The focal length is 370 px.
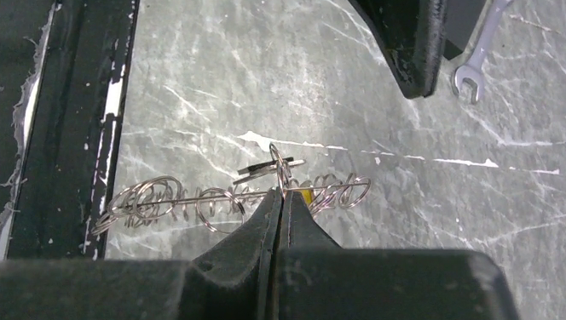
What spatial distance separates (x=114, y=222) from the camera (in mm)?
311

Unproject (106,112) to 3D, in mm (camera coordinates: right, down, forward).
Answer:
(-151, -41, 323)

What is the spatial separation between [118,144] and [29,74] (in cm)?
8.7

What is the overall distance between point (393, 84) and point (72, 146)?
33.1cm

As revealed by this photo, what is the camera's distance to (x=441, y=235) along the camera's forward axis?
16.02 inches

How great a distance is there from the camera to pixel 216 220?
33.6 cm

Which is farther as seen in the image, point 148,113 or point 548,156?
point 548,156

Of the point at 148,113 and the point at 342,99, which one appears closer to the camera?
the point at 148,113

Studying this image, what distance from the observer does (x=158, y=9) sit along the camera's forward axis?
353 millimetres

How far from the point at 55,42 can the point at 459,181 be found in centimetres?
43.4

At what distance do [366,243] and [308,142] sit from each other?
0.394ft

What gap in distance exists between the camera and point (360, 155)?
0.393m

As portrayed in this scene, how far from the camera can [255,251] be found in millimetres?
86

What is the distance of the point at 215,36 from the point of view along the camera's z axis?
1.202 feet

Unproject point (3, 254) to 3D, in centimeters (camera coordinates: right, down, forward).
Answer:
(-20.5, 7.0, 28.1)

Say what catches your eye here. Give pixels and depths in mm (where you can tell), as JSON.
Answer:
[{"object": "keyring", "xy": [215, 200]}, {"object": "small black key", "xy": [268, 169], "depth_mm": 354}]

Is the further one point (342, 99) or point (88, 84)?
point (342, 99)

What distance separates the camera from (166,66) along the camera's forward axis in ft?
1.137
